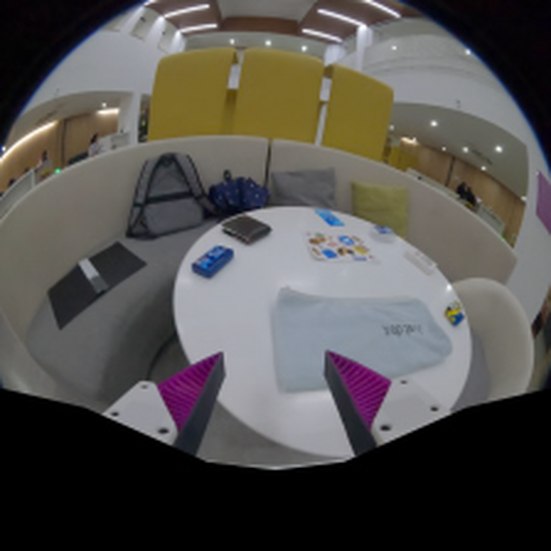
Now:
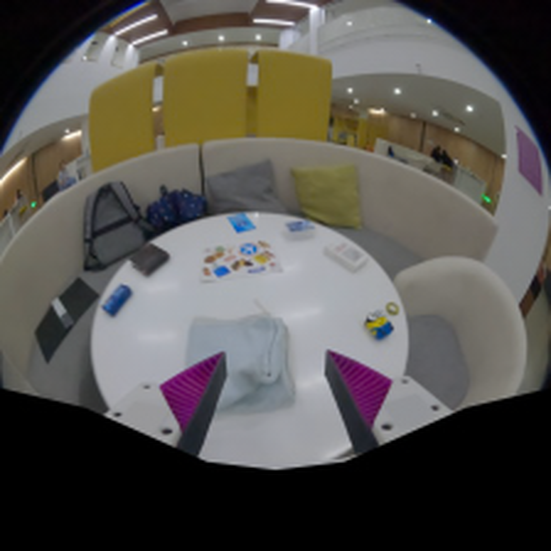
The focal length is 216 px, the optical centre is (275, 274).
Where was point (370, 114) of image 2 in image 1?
[402, 142]
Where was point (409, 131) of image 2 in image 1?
[438, 164]
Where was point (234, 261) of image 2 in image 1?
[338, 248]
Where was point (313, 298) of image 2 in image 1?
[408, 289]
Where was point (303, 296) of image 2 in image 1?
[401, 286]
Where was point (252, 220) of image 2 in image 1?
[338, 217]
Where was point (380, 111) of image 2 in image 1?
[412, 141]
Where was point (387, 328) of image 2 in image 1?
[460, 316]
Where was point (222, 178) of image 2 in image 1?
[289, 176]
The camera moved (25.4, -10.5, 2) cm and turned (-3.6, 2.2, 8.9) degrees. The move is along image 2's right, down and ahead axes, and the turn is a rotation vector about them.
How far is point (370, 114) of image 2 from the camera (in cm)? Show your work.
In image 1: (402, 142)
Lens distortion: too large to triangulate
Depth ≈ 543.6 cm
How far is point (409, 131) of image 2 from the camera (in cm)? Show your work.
In image 1: (438, 164)
Lens distortion: too large to triangulate
Depth ≈ 515.1 cm
